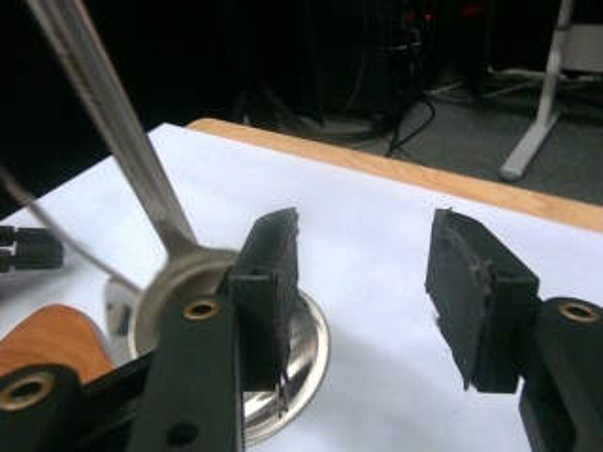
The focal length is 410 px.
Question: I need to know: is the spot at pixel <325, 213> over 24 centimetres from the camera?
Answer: yes

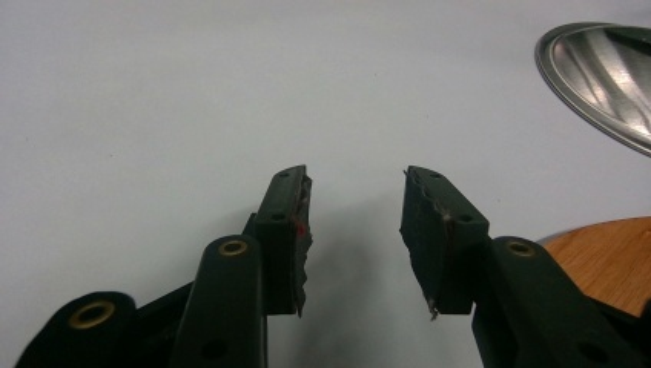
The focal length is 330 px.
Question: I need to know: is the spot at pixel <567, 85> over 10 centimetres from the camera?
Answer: yes

